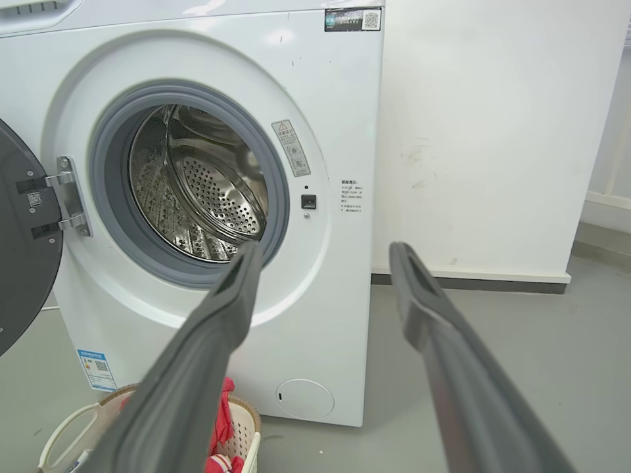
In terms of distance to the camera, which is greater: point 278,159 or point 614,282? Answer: point 614,282
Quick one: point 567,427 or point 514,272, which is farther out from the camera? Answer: point 514,272
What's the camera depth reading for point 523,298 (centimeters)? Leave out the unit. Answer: 105.7
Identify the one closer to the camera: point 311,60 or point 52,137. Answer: point 311,60
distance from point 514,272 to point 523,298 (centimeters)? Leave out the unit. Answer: 9.0
